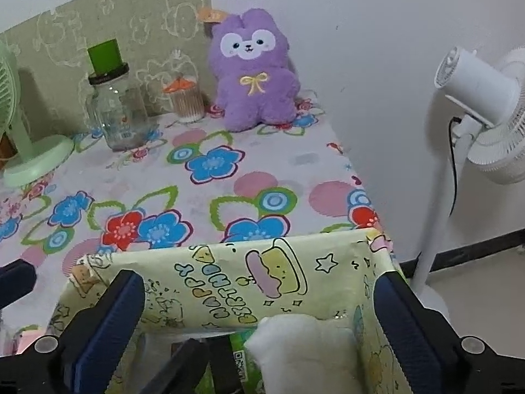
Prompt: Suppose the purple plush at pixel column 259, row 87 gets packed so it sits right over the white floor fan at pixel column 518, row 102. In the photo, does the purple plush at pixel column 259, row 87 move left or right?
Response: right

Prompt: From the camera's viewpoint, would 'go left of the purple plush at pixel column 259, row 87' be a good hint for finding the white floor fan at pixel column 518, row 102?
Response: no

